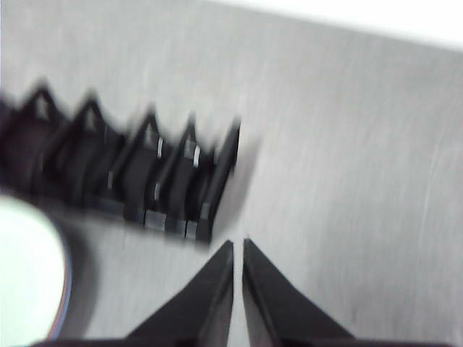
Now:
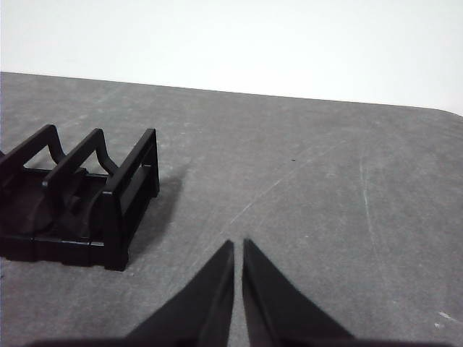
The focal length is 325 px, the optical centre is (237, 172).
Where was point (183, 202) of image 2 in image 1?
[257, 179]
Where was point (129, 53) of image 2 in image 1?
out of view
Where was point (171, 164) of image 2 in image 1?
[248, 128]
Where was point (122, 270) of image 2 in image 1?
[209, 243]
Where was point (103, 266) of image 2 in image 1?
[194, 237]
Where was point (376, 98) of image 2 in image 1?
out of view
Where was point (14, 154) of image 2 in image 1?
[130, 145]
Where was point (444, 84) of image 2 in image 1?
out of view
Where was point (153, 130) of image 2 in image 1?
[241, 120]
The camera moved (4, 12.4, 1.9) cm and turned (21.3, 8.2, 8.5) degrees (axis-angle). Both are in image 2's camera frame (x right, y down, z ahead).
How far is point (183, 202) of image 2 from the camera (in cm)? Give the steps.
In image 1: (257, 179)
Lens distortion: small
Without the rotation = (257, 179) rotated by (-21.3, -8.2, -8.5) degrees = (220, 307)
Shift in y = 307 − 202 = 105 px
Pixels from centre = 307 − 172 = 135 px
Depth = (focal length × move down − pixels from centre × move ahead) ÷ shift = (325 × 12.4 − 135 × 1.9) ÷ 105 = (4030 − 256.5) ÷ 105 = 3773.5 ÷ 105 = 35.9 cm
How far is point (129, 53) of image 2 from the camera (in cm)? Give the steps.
In image 1: out of view, so can't triangulate
Depth by eye ≈ 69.1 cm
